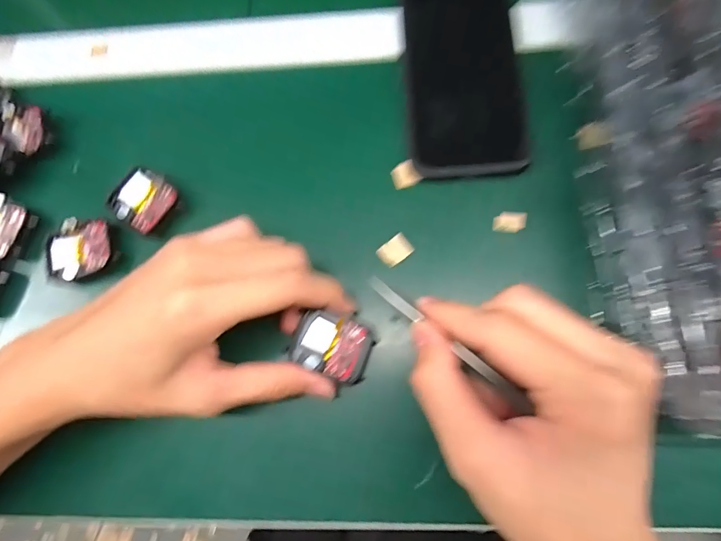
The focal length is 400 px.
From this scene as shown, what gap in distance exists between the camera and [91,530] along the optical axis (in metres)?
0.974

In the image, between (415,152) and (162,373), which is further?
(415,152)

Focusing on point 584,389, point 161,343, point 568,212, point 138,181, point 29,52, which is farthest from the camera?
point 29,52

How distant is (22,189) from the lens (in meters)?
0.289

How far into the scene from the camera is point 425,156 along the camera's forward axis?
0.833 feet

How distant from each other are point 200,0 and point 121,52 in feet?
1.477

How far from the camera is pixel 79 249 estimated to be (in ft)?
0.896

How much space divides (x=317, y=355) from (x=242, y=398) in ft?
0.145

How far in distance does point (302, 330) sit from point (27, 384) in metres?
0.130

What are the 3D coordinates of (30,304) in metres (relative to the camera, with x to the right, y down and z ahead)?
(-0.212, 0.022, 0.278)

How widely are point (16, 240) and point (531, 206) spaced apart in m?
0.341

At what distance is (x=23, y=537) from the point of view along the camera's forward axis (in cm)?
98.4

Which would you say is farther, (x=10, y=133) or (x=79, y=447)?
(x=10, y=133)

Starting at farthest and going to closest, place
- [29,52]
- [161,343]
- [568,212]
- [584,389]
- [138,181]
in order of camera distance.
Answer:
[29,52] → [138,181] → [568,212] → [161,343] → [584,389]

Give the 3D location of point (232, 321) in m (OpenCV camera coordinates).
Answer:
(-0.059, 0.024, 0.195)

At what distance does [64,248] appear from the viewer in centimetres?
27.4

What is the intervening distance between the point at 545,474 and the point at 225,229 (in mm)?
202

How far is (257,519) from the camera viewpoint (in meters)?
0.223

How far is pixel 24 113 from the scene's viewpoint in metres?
0.303

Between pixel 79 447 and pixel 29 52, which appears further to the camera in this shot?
pixel 29 52

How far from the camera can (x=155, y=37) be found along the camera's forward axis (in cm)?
32.0

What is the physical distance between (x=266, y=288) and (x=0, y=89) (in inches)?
11.31

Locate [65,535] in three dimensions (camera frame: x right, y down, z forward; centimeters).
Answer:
(-66.3, 60.4, 97.4)
